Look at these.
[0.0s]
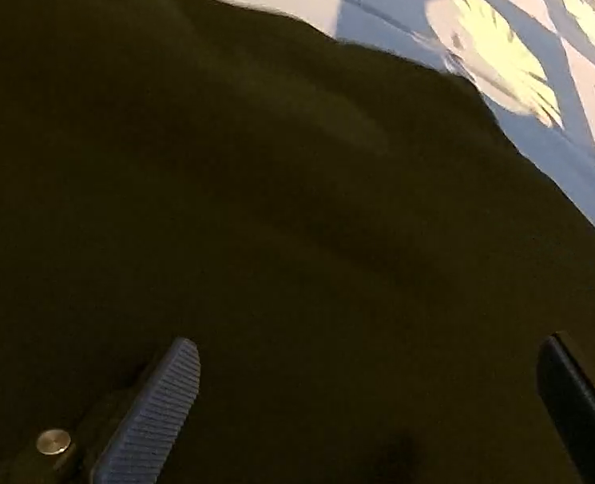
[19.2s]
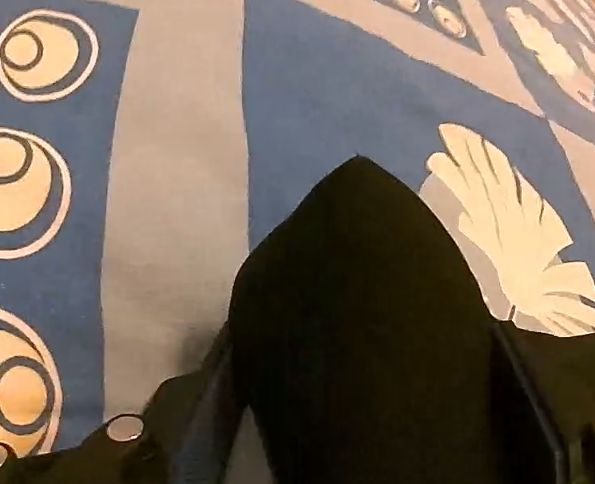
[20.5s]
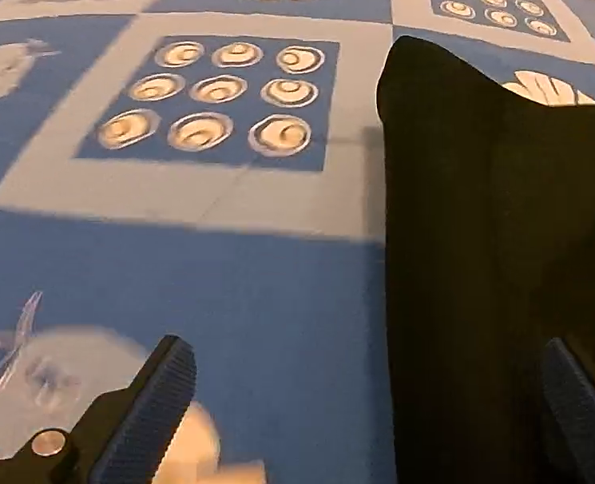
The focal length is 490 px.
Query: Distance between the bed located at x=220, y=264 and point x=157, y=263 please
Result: Roughly 1.1 in.
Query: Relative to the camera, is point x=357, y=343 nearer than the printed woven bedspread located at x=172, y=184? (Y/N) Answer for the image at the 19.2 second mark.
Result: Y.
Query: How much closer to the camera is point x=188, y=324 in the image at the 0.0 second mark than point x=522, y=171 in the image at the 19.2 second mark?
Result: 4.1 in.
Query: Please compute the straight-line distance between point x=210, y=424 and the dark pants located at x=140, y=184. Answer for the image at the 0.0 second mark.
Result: Roughly 2.8 in.
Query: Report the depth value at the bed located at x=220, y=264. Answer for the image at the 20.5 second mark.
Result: Roughly 8.1 in.
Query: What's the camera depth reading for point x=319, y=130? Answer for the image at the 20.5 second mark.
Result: Roughly 10.7 in.
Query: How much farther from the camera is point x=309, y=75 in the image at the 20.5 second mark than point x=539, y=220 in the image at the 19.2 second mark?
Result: 3.9 in.
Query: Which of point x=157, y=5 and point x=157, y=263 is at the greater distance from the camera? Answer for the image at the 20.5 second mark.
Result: Point x=157, y=5.
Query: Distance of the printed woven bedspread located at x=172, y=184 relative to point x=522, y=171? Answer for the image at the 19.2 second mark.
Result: Roughly 7.4 in.
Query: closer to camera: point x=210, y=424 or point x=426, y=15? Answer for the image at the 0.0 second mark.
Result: Point x=210, y=424.
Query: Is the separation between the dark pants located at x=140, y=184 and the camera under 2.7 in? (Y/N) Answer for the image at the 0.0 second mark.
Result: N.
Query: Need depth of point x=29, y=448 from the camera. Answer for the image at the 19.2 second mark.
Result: Roughly 3.1 in.
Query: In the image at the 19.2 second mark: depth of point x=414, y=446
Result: Roughly 3.0 in.
